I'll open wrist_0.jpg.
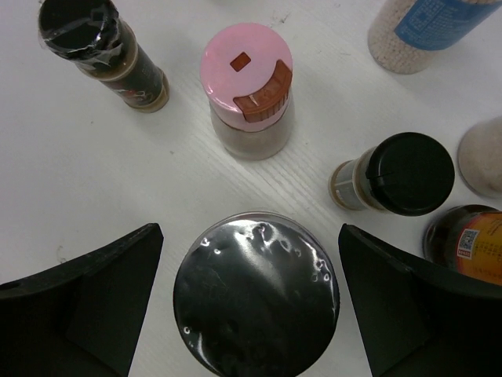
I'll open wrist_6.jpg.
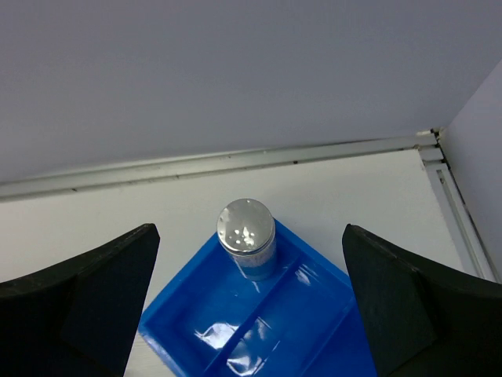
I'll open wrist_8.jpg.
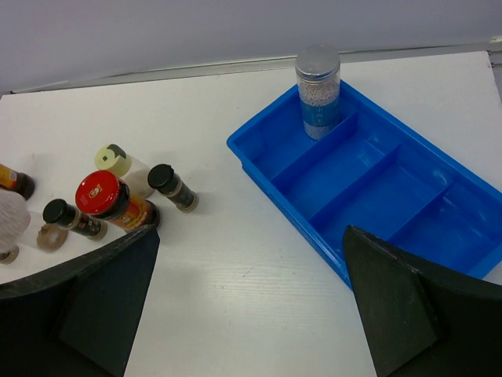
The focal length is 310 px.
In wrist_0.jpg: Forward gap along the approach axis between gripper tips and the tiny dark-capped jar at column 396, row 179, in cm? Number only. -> 1.6
